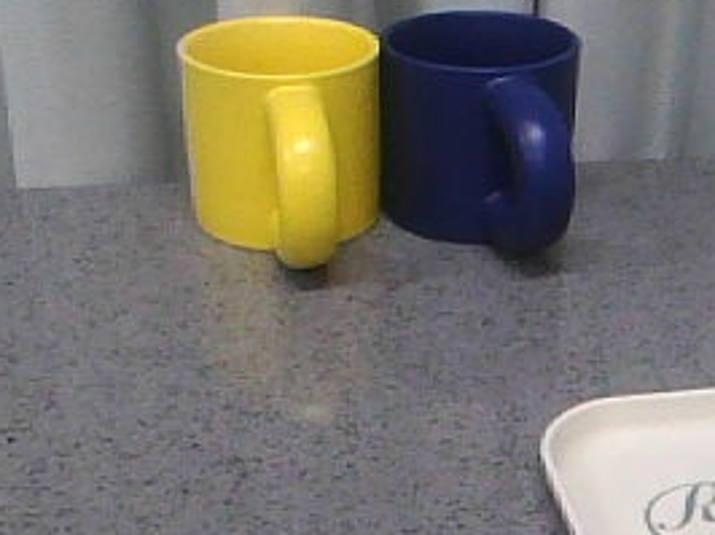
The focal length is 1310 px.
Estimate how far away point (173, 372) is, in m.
0.495
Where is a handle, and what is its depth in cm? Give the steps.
Location: (533, 211)
Opposite edges: (528, 251), (532, 85)
Apparent span = sqrt((532 - 528)^2 + (251 - 85)^2) = 166 px
True span: about 6.9 cm
Distance from the camera = focal length * true span / apparent span = 1310 * 6.9 / 166 = 54.5 cm
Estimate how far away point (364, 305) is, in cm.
54.2
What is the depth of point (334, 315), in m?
0.533
